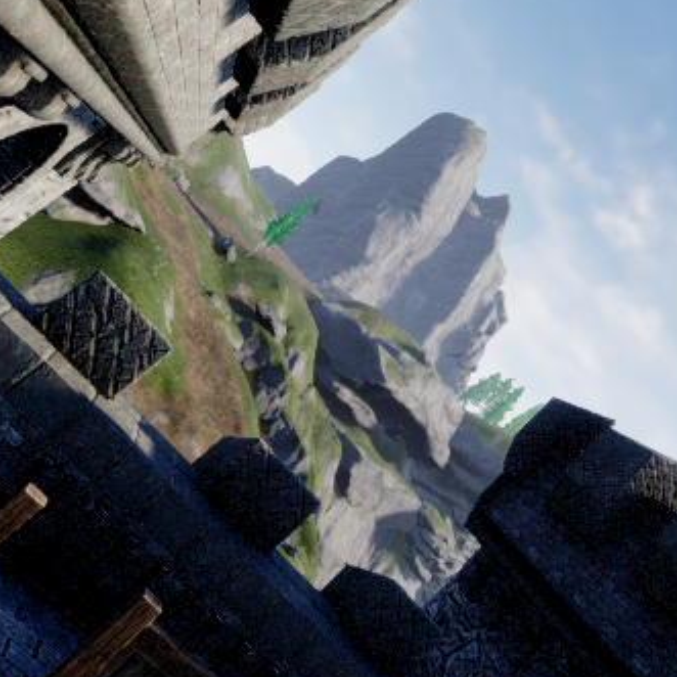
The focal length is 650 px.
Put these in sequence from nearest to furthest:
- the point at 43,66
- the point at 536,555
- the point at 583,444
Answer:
the point at 43,66, the point at 536,555, the point at 583,444

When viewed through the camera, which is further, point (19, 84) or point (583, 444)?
point (583, 444)

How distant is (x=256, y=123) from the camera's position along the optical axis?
11.2m

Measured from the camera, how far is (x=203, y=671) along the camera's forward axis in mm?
4885

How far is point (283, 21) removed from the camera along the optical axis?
4.16 meters

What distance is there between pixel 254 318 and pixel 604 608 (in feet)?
198

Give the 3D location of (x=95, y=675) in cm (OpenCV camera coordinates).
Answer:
(-147, 207, 477)

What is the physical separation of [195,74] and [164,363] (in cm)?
4016

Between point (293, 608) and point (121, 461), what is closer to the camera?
point (121, 461)

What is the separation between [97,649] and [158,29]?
3.79 m

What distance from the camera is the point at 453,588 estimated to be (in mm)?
13254

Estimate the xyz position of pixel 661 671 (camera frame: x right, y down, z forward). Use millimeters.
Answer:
(4192, 4234, 8541)

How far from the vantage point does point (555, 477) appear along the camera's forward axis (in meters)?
12.7

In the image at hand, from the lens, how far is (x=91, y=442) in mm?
8331

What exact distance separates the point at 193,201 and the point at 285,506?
7071 centimetres

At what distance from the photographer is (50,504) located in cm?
819

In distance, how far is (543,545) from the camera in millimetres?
11637

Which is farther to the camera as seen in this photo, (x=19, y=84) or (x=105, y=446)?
(x=105, y=446)

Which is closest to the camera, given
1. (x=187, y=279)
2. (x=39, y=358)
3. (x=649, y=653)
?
(x=39, y=358)

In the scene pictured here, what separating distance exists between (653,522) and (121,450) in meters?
7.82

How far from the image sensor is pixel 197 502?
8.96m

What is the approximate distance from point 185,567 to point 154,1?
726 cm

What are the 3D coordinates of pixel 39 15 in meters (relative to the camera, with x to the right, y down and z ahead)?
(-1.19, -1.32, 2.70)
